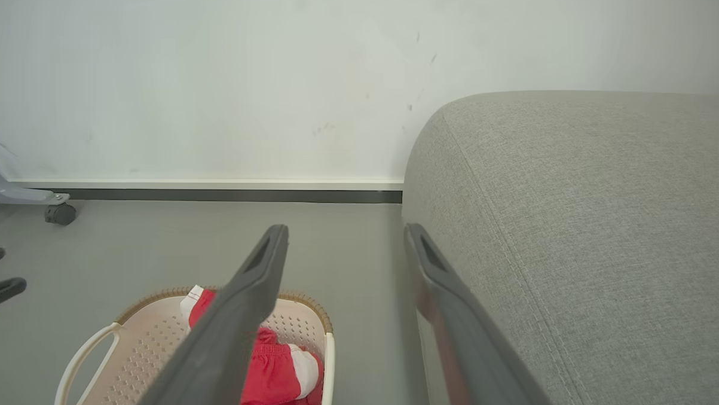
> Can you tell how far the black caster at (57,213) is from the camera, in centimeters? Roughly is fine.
Roughly 67 centimeters from the viewpoint.
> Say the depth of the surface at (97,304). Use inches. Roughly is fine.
Roughly 21 inches from the viewpoint.
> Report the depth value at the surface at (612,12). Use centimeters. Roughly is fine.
Maybe 50 centimeters.
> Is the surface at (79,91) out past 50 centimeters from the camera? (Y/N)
Y
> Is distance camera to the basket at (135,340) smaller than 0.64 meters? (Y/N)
Y
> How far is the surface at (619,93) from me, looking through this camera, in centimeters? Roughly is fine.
That's 40 centimeters.
